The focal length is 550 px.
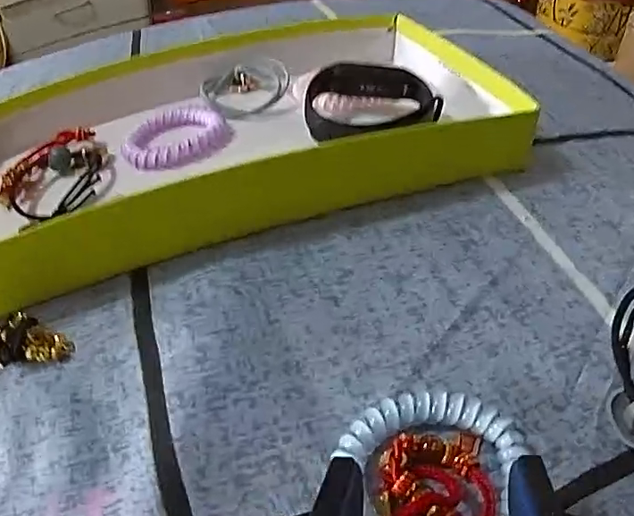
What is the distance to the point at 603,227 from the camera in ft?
0.70

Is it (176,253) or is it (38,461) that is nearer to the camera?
(38,461)

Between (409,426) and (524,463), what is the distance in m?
0.05

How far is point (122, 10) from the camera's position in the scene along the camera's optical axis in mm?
1238

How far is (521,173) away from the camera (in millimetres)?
243

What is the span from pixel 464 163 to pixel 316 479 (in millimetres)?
149

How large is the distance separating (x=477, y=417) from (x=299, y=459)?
50mm

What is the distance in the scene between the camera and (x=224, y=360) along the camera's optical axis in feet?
0.55

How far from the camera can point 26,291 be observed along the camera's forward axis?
0.19 metres

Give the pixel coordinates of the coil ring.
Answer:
(431,430)

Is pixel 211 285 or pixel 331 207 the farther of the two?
pixel 331 207

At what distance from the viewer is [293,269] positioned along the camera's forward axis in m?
0.20

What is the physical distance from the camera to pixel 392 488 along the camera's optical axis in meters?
0.13

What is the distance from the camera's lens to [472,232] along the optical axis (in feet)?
0.69

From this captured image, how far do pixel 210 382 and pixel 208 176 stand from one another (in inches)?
2.78

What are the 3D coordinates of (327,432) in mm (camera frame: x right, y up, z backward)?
(2, -48, -148)

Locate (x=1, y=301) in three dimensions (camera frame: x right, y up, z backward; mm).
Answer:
(-121, -12, -183)

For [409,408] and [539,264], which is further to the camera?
[539,264]
